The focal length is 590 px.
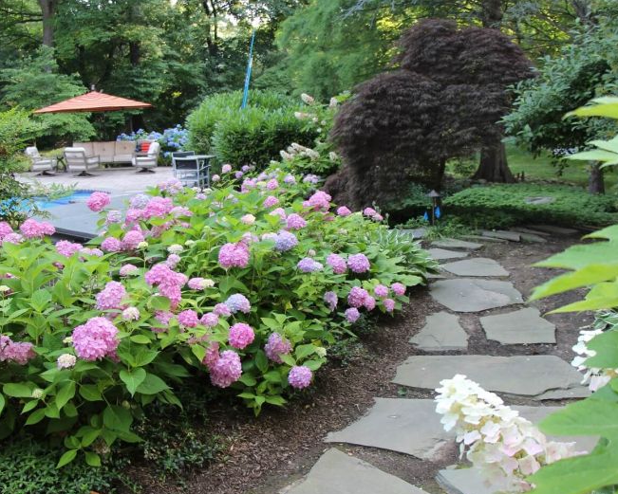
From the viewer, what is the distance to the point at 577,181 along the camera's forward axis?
1125cm

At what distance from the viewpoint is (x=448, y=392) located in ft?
2.84

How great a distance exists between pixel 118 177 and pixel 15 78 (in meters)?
6.46

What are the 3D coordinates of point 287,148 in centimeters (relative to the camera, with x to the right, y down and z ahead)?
(-31, -142, 838)

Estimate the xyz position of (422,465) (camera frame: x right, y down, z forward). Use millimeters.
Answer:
(407, 782, 2121)

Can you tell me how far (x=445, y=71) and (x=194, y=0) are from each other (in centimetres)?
1967

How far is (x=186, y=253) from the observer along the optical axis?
2836 mm

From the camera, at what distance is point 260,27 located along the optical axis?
23.7m

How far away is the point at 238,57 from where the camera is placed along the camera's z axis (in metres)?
23.5

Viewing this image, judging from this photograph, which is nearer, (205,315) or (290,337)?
(205,315)

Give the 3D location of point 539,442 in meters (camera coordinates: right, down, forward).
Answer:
(0.32, 0.27, 0.83)

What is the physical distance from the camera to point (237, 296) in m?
2.33

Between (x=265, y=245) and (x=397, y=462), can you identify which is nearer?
(x=397, y=462)

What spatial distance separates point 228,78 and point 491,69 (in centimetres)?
1842

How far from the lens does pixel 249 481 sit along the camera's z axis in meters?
2.06

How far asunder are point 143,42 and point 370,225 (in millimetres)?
17814

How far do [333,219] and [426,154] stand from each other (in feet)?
7.50

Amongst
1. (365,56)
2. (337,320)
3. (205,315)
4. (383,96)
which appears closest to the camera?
(205,315)

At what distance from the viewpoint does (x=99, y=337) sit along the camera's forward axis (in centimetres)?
179

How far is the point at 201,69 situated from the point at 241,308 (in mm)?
21631

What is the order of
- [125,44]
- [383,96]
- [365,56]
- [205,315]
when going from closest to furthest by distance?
1. [205,315]
2. [383,96]
3. [365,56]
4. [125,44]

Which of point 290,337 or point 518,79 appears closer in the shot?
point 290,337

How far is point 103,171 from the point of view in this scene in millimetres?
15291
